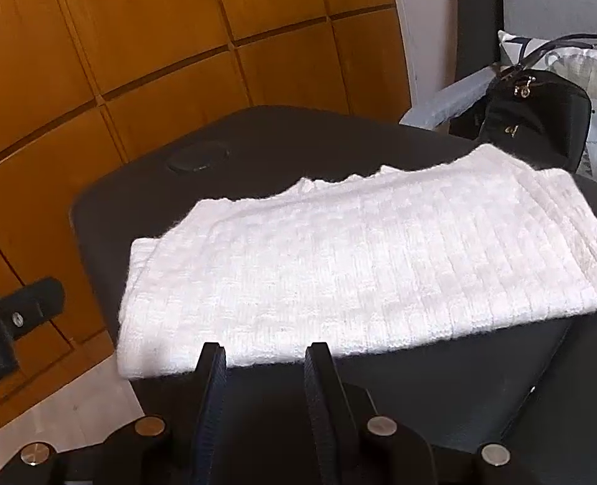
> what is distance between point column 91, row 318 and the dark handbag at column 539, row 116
approx. 47.6 in
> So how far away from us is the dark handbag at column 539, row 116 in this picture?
approx. 26.0 in
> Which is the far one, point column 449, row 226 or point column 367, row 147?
point column 367, row 147
